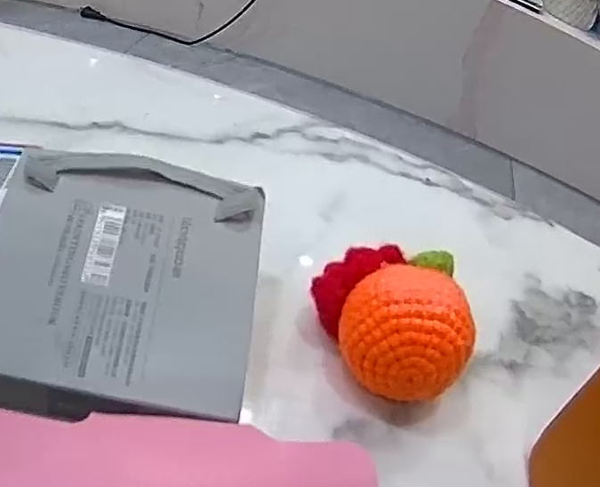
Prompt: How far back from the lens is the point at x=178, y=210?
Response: Roughly 20 centimeters

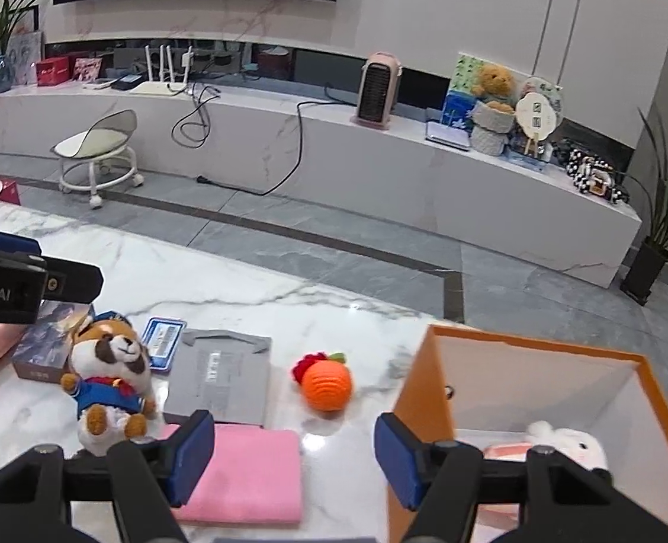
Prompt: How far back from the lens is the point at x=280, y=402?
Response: Roughly 36 centimeters

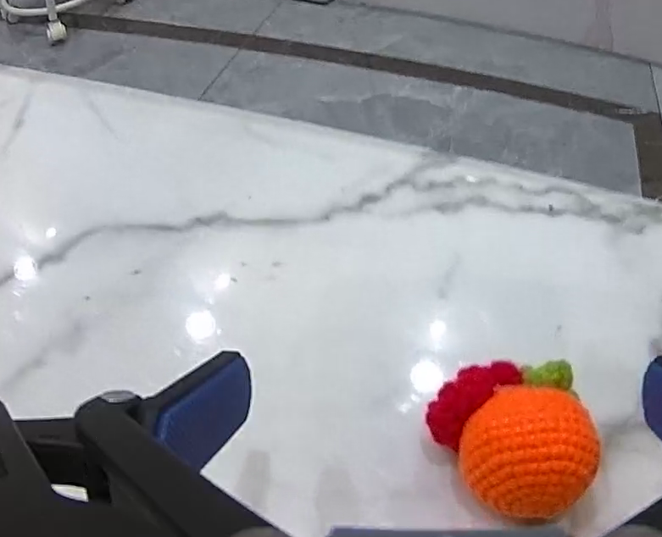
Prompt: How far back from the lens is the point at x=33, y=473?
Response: Roughly 7 centimeters

